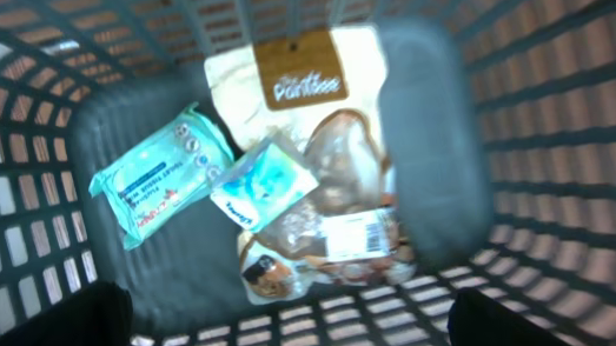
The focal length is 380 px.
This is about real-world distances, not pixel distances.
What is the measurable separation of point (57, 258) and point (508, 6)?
375mm

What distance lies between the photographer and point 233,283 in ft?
1.130

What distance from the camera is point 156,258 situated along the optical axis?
33.9 centimetres

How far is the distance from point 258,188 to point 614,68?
22.7cm

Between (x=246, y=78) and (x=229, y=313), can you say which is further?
(x=229, y=313)

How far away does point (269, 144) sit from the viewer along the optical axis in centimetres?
28.6

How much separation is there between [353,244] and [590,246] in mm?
156

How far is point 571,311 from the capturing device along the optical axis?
0.795 feet

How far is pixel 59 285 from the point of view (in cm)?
27.2

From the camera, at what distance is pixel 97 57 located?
0.264 metres

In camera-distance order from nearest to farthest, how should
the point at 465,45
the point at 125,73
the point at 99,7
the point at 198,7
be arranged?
the point at 99,7
the point at 198,7
the point at 125,73
the point at 465,45

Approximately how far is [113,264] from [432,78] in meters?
0.332

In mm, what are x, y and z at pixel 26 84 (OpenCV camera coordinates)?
(-196, -62, 252)

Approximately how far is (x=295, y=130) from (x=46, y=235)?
201 millimetres

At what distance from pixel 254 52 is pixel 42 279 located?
0.757 feet

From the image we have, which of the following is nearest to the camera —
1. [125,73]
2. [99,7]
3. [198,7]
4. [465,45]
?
[99,7]

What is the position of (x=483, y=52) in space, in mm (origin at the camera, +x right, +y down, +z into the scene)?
(142, -98, 315)

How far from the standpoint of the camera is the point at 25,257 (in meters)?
0.246

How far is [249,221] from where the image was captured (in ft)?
0.989

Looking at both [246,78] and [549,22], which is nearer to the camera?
[549,22]

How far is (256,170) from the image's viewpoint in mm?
283

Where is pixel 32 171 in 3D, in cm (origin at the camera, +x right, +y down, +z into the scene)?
(-20.5, -0.1, 27.1)

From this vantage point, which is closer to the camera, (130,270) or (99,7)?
(99,7)
